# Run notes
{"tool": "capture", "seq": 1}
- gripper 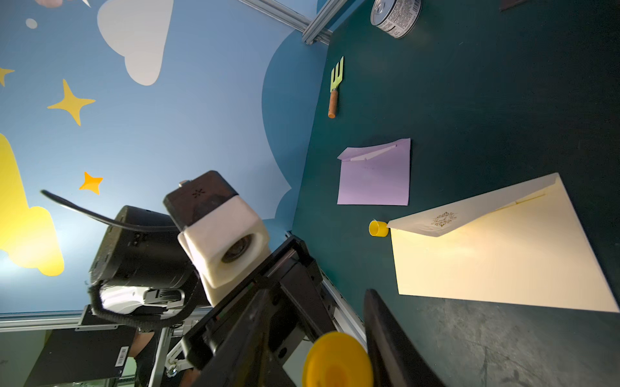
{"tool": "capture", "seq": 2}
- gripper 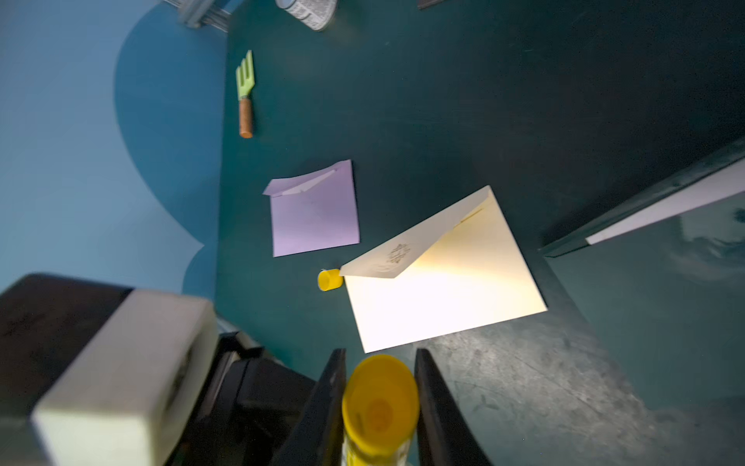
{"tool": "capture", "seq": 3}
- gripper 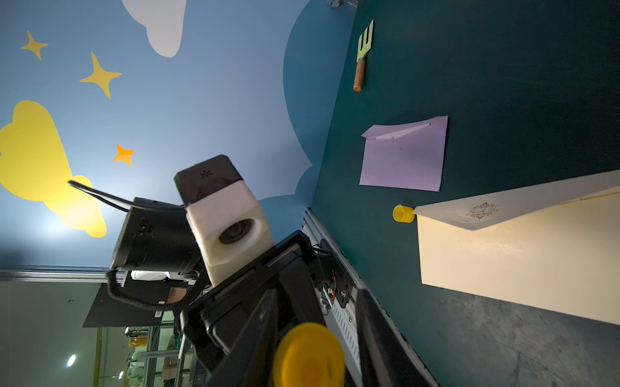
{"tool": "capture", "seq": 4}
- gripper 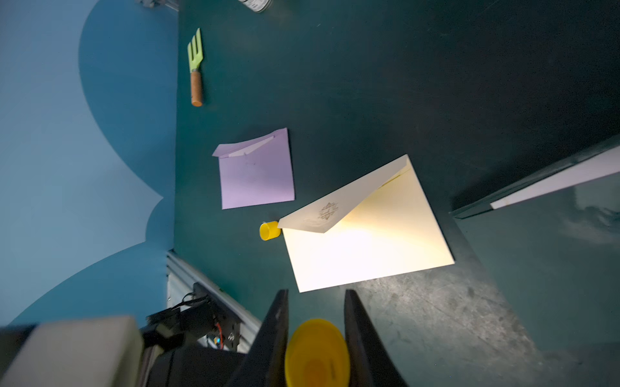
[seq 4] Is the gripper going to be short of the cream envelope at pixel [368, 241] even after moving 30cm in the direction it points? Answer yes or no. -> No
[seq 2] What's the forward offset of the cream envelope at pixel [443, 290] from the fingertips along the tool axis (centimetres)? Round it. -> 15
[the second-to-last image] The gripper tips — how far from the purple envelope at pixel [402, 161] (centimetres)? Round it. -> 36
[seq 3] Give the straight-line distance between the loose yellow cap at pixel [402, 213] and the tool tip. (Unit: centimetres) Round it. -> 31
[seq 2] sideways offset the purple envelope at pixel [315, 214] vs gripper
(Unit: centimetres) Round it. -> left by 10
